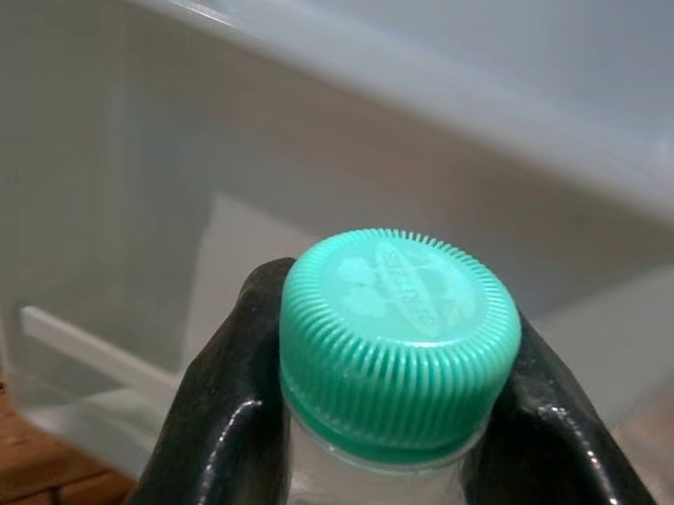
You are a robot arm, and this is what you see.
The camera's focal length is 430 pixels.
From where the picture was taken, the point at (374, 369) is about 2.1in away.
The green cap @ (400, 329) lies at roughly 2.2in from the camera.
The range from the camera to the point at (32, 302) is 10.5in.
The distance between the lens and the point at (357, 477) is 2.4in.
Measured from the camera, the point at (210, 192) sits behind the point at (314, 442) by 8.0in.
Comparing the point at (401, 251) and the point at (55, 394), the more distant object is the point at (55, 394).
